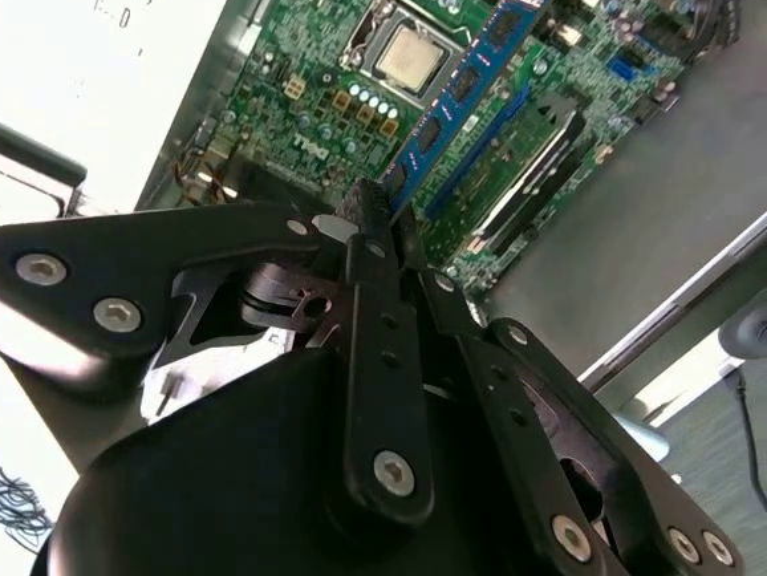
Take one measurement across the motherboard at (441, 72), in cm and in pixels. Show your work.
Physical size ~ 24.6 cm
Edges: (272, 4), (615, 143)
Size in the image = sqrt((615 - 272)**2 + (143 - 4)**2) = 370 px
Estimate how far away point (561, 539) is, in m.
0.066
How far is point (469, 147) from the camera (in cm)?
36.2
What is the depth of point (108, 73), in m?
0.200
